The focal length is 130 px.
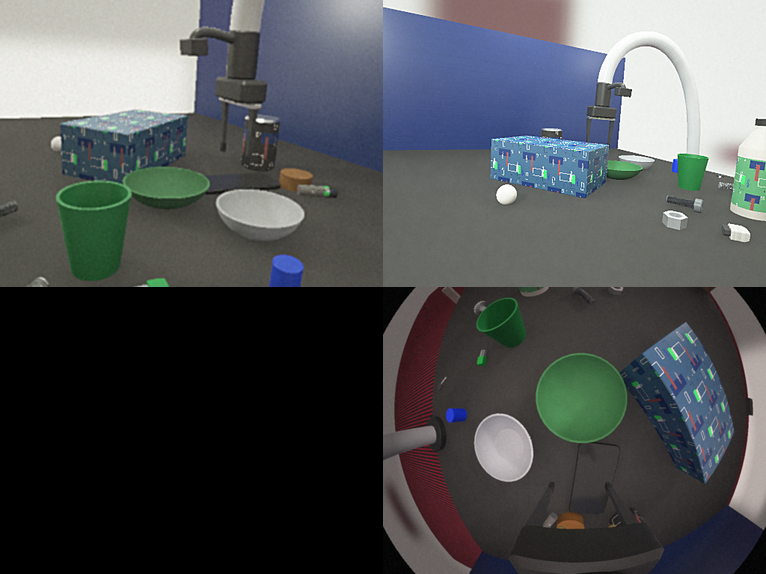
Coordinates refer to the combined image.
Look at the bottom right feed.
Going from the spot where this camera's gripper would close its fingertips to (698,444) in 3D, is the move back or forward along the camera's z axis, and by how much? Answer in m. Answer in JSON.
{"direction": "back", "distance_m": 0.036}

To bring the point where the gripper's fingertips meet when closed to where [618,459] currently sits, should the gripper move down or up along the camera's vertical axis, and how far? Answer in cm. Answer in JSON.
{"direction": "up", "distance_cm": 2.0}

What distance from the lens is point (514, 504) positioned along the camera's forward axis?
0.239 meters

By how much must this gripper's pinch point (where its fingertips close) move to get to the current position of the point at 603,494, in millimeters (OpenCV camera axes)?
(48, 48, 62)

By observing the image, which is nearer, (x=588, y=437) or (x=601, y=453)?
(x=588, y=437)

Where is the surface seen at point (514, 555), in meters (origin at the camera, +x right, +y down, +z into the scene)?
(-0.030, 0.062, 0.040)

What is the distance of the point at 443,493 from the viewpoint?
3.937 feet

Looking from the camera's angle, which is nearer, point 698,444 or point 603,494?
point 698,444

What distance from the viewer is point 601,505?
0.234 meters

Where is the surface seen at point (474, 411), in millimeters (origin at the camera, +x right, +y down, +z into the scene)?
(-203, -39, 214)

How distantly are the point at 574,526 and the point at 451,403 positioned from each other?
1.246ft

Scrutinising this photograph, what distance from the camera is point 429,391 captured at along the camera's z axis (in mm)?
1020

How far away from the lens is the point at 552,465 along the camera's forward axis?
23.0cm

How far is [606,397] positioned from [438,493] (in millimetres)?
2755

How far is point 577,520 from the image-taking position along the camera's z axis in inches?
8.67

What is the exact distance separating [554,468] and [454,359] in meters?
0.350

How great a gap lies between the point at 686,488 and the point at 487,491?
0.503 m

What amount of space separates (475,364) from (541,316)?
0.557 ft

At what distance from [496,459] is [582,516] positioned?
211mm

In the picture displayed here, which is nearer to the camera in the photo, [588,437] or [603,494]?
[588,437]

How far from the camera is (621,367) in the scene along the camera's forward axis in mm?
212

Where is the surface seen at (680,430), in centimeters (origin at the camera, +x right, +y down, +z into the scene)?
(15.2, 0.0, 15.0)

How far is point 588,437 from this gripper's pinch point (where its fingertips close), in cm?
7.1

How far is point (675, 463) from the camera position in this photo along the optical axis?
22.5 cm

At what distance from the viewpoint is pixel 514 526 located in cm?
24.8
